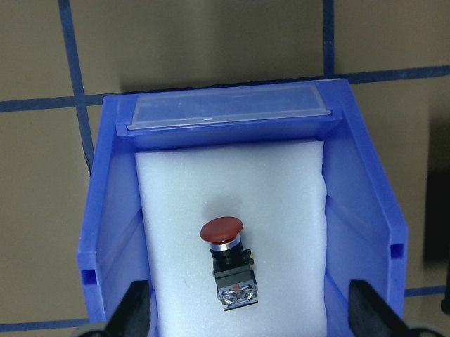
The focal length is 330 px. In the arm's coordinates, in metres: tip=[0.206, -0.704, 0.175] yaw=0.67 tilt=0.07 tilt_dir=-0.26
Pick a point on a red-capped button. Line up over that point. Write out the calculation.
Red-capped button: pixel (222, 229)
Spot straight below the gripper: (234, 205)
Error right in the picture ≈ -0.013 m
Error up in the picture ≈ -0.014 m
Picture right, in the arm's axes = (cos(yaw), sin(yaw)) = (cos(0.67), sin(0.67)) = (0.784, 0.621)
Picture up, in the arm's axes = (-sin(yaw), cos(yaw)) = (-0.621, 0.784)
Move = error right × picture right + error up × picture up = -0.013 × (0.784, 0.621) + (-0.014) × (-0.621, 0.784) = (-0.001, -0.019) m
New position = tip + move = (0.206, -0.704) + (-0.001, -0.019) = (0.205, -0.723) m
Length of the move = √((-0.001)² + (-0.019)²) = 0.019 m
Lined up to begin with (within 0.02 m)? 0.019 < 0.02, so yes
